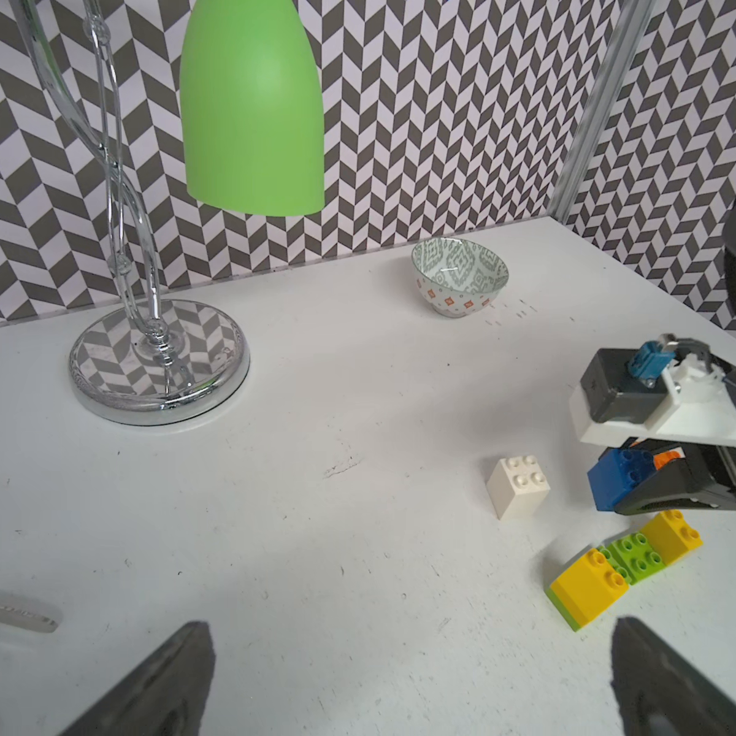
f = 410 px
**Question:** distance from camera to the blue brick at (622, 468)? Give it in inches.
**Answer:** Approx. 11.9 inches

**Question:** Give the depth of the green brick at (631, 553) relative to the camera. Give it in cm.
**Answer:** Approx. 31.2 centimeters

